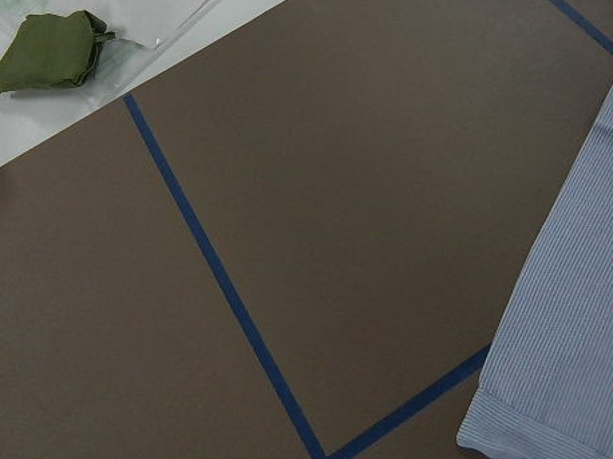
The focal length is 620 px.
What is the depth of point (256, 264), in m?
0.526
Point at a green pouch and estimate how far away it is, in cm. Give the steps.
Position in the image: (52, 52)
Opposite edges: (5, 53), (102, 47)
Size in the image = √((102 − 5)² + (53 − 47)²) = 97 px
Actual size ≈ 12.5 cm
Distance from the camera = focal length × actual size / size in the image = 620 × 12.5 / 97 = 79.9 cm
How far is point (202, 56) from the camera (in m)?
0.644
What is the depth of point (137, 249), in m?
0.550
